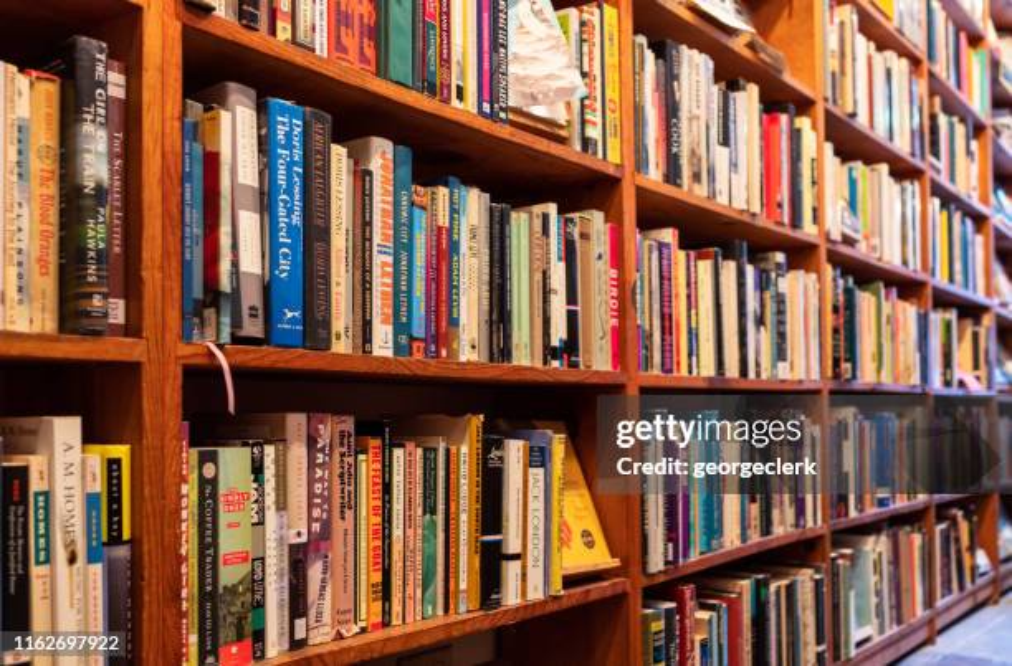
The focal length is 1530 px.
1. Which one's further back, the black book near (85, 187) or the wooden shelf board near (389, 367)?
My answer is the wooden shelf board.
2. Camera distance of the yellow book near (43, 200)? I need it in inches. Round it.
Its depth is about 50 inches.
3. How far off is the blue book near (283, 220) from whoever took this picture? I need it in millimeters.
It's roughly 1416 millimeters from the lens.
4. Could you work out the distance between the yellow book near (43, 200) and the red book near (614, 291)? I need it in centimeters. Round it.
Looks like 81 centimeters.
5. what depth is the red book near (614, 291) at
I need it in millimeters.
Maybe 1881 millimeters.
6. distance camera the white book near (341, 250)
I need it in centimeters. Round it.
The white book near (341, 250) sits about 148 centimeters away.
